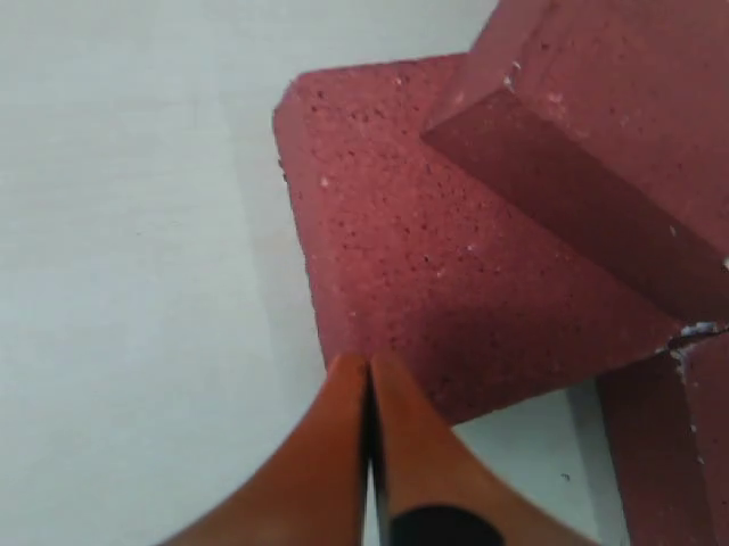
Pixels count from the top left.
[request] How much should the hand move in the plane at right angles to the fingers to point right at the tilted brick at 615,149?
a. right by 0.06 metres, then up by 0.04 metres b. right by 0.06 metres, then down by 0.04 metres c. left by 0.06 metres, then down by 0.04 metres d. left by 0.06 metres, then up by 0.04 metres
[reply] a
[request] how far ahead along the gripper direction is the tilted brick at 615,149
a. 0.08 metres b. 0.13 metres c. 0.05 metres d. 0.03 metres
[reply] c
